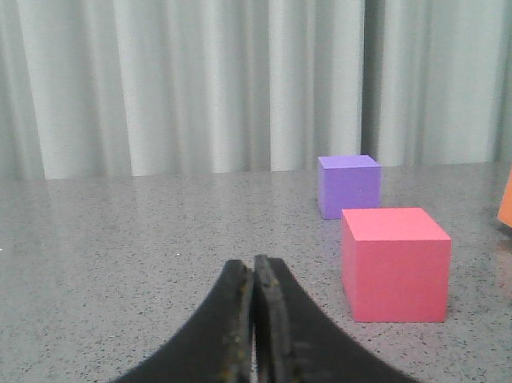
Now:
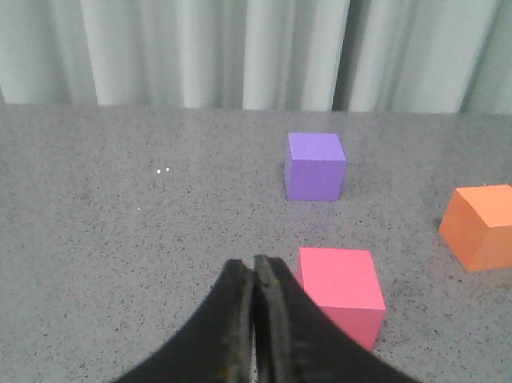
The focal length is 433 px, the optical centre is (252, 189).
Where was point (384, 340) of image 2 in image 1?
[458, 311]
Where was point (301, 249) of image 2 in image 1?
[344, 210]
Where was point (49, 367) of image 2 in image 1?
[59, 344]
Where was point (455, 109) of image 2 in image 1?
[487, 158]
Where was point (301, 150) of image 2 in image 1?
[333, 164]
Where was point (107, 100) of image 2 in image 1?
[142, 172]
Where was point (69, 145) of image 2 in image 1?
[102, 199]
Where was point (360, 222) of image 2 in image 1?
hidden
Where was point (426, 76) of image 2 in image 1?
[449, 130]
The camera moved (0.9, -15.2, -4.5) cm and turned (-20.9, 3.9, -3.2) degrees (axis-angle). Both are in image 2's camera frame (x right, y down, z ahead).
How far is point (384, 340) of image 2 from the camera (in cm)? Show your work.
In image 1: (458, 311)
Lens distortion: small
Corrected for the turn = (458, 311) rotated by (20.9, -3.9, 3.2) degrees = (414, 159)
Disparity in y = 159 − 340 = -181 px
Pixels from centre = 159 − 189 = -30 px
Depth = (focal length × move down − pixels from centre × move ahead) ÷ disparity = (433 × (-15.2) − (-30) × (-4.5)) ÷ (-181) = (-6581.6 − 135) ÷ (-181) = -6716.6 ÷ (-181) = 37.1 cm
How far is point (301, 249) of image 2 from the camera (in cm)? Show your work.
In image 1: (344, 210)
Lens distortion: small
Corrected for the turn = (344, 210) rotated by (20.9, -3.9, 3.2) degrees = (320, 53)
Disparity in y = 53 − 249 = -196 px
Pixels from centre = 53 − 189 = -136 px
Depth = (focal length × move down − pixels from centre × move ahead) ÷ disparity = (433 × (-15.2) − (-136) × (-4.5)) ÷ (-196) = (-6581.6 − 612) ÷ (-196) = -7193.6 ÷ (-196) = 36.7 cm
